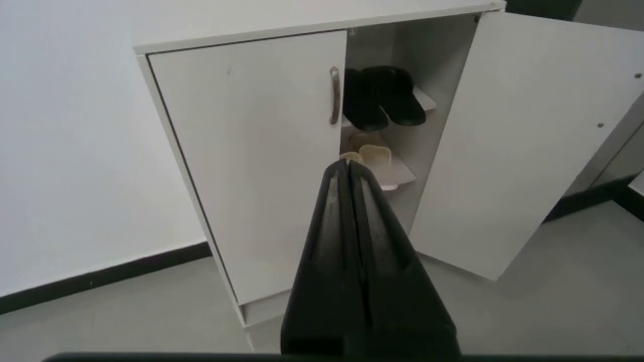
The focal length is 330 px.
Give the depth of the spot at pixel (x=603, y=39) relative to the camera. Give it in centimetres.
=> 47.3 centimetres
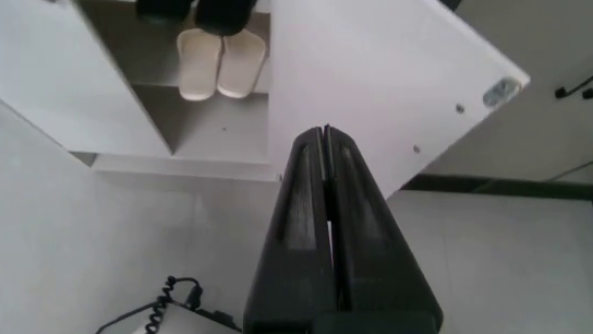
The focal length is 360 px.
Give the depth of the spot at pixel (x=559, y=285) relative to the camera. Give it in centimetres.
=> 106.7 centimetres
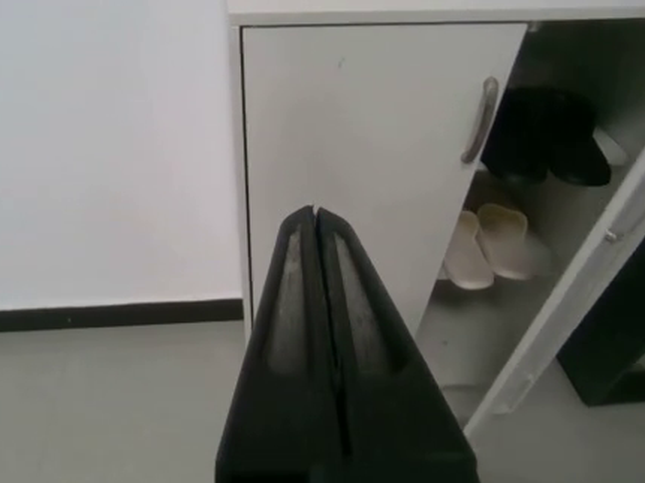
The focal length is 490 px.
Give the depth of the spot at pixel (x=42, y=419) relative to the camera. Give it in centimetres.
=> 94.1 centimetres
